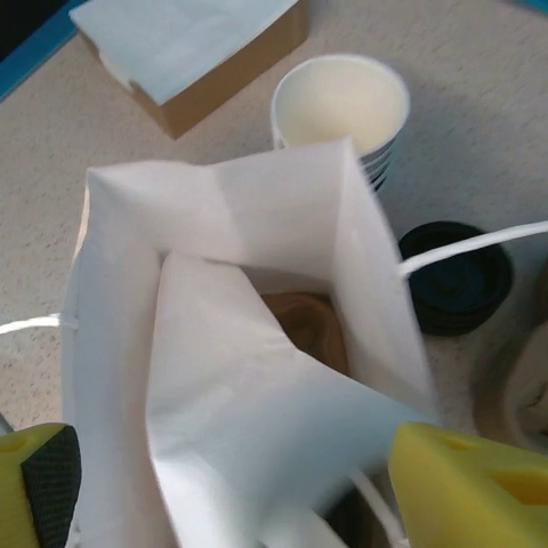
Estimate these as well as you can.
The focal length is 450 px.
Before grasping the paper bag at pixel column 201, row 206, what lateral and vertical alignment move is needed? The offset is 0.014 meters to the left and 0.005 meters up.
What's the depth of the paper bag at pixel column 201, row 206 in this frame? Around 0.226 meters.
